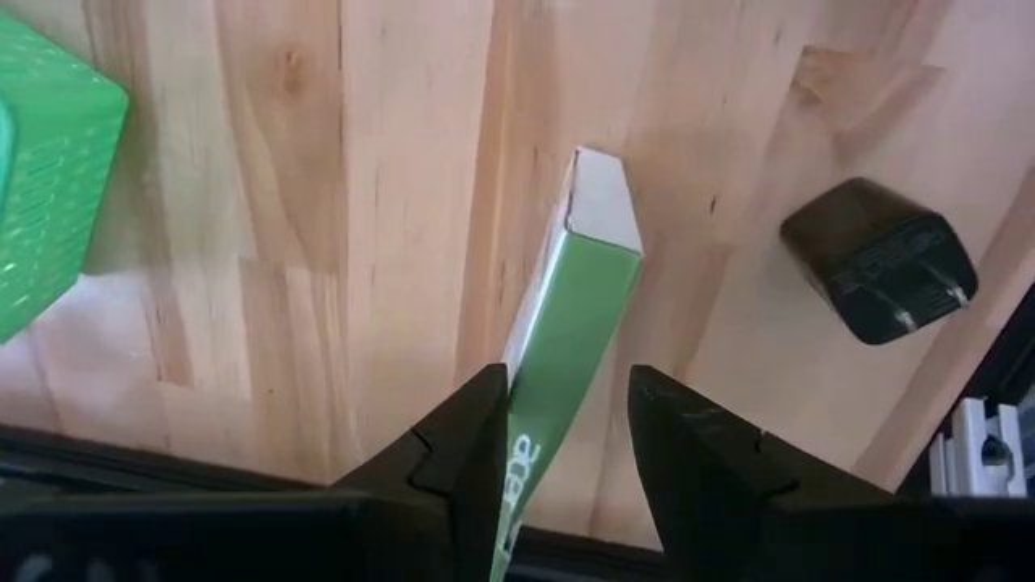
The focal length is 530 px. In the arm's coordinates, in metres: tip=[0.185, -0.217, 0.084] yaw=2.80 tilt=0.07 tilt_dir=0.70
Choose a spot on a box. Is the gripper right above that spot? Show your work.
Box: pixel (570, 307)
Spot straight below the gripper: (570, 387)
Gap right in the picture ≈ -0.001 m
Gap up in the picture ≈ 0.021 m
Picture right, in the arm's axes = (cos(yaw), sin(yaw)) = (cos(2.80), sin(2.80)) = (-0.942, 0.335)
Picture up, in the arm's axes = (-sin(yaw), cos(yaw)) = (-0.335, -0.942)
Move = gap right * picture right + gap up * picture up = -0.001 * (-0.942, 0.335) + 0.021 * (-0.335, -0.942) = (-0.006, -0.020) m
Target = tip + move = (0.185, -0.217) + (-0.006, -0.020) = (0.179, -0.237) m
Length of the move = sqrt((-0.006)^2 + (-0.020)^2) = 0.021 m
Lined up (within 0.02 m)? 0.021 >= 0.02, so no
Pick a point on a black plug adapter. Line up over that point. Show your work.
Black plug adapter: pixel (882, 257)
Spot straight below the gripper: (570, 387)
Gap right in the picture ≈ 0.078 m
Gap up in the picture ≈ 0.018 m
Picture right, in the arm's axes = (cos(yaw), sin(yaw)) = (cos(2.80), sin(2.80)) = (-0.942, 0.335)
Picture up, in the arm's axes = (-sin(yaw), cos(yaw)) = (-0.335, -0.942)
Move = gap right * picture right + gap up * picture up = 0.078 * (-0.942, 0.335) + 0.018 * (-0.335, -0.942) = (-0.080, 0.009) m
Target = tip + move = (0.185, -0.217) + (-0.080, 0.009) = (0.105, -0.208) m
Length of the move = sqrt((-0.080)^2 + 0.009^2) = 0.081 m
Already lined up (within 0.02 m)? 0.081 >= 0.02, so no
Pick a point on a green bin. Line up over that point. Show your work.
Green bin: pixel (39, 193)
Spot straight below the gripper: (570, 387)
Gap right in the picture ≈ -0.153 m
Gap up in the picture ≈ 0.030 m
Picture right, in the arm's axes = (cos(yaw), sin(yaw)) = (cos(2.80), sin(2.80)) = (-0.942, 0.335)
Picture up, in the arm's axes = (-sin(yaw), cos(yaw)) = (-0.335, -0.942)
Move = gap right * picture right + gap up * picture up = -0.153 * (-0.942, 0.335) + 0.030 * (-0.335, -0.942) = (0.134, -0.080) m
Target = tip + move = (0.185, -0.217) + (0.134, -0.080) = (0.319, -0.297) m
Length of the move = sqrt(0.134^2 + (-0.080)^2) = 0.156 m
Already lined up (within 0.02 m)? 0.156 >= 0.02, so no
